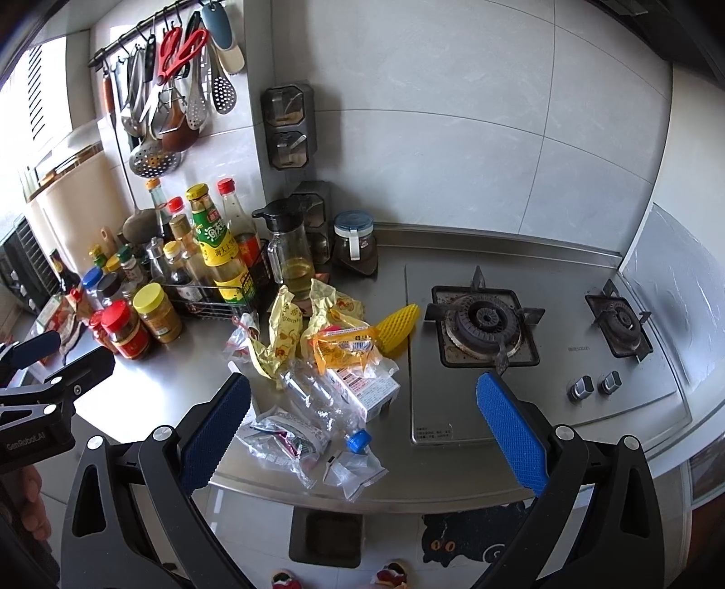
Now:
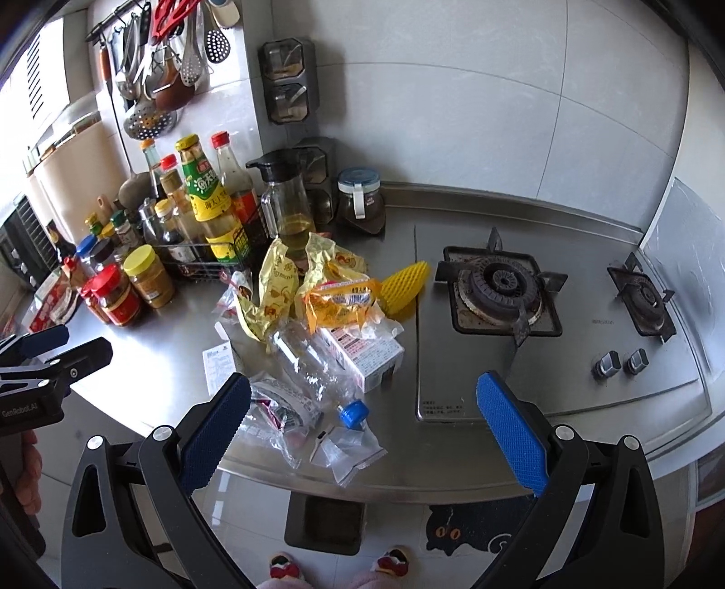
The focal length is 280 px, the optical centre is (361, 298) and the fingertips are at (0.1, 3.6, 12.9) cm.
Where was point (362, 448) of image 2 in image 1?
[367, 469]
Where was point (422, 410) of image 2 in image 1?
[416, 435]
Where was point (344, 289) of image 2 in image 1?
[348, 336]
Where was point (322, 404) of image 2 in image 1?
[331, 434]
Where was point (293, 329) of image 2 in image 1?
[302, 368]
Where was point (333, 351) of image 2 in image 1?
[338, 387]
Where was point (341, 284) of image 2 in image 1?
[345, 331]
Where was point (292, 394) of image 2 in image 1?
[304, 425]
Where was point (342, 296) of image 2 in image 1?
[347, 343]
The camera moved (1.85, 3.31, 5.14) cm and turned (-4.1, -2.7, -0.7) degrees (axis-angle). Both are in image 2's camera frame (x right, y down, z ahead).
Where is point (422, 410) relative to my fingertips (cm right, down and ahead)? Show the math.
In image 1: (416, 435)
Lens distortion: too large to triangulate
Estimated depth ≈ 30.3 cm
Right of the camera ≈ 7.2 cm
Down from the camera ≈ 13.1 cm
Offset = (right, down, depth) - fingertips = (7.2, 13.1, 30.3) - (0.1, 3.6, 12.9) = (7.1, 9.5, 17.4) cm
Between the fingers? no
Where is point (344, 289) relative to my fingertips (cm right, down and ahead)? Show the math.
In image 1: (348, 336)
Lens distortion: small
Corrected for the turn = (348, 336) rotated by (4.1, 2.7, 0.7) degrees = (361, 316)
Disparity in y = 316 - 289 = 27 px
Pixels from centre = 316 - 298 = 18 px
Depth = (focal length · move down - pixels from centre · move ahead) / disparity = (280 · 3.31 - 18 · 5.14) / 27 = (926.8 - 92.52) / 27 = 834.28 / 27 = 30.9 cm
Right of the camera = (x - centre x) · depth / focal length = (344 - 361) · 30.9 / 280 = -1.9 cm
Down from the camera = (y - centre y) · depth / focal length = (289 - 298) · 30.9 / 280 = -1.0 cm
Offset = (right, down, depth) - fingertips = (-1.9, -1.0, 30.9) - (0.1, 3.6, 12.9) = (-2.0, -4.6, 18.0) cm
Between the fingers? no
